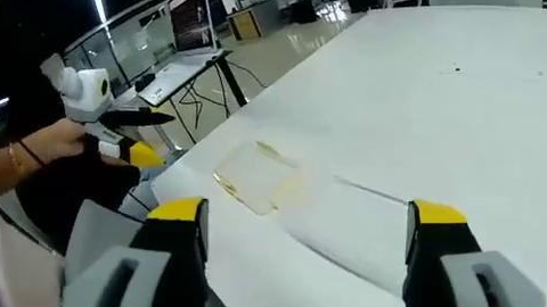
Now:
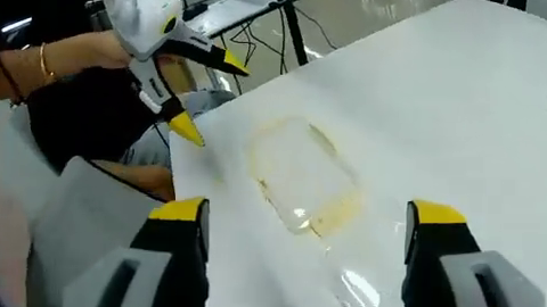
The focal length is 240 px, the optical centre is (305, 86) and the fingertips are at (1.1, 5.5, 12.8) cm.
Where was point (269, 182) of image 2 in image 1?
[236, 187]
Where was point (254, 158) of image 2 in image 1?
[222, 177]
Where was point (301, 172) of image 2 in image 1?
[258, 175]
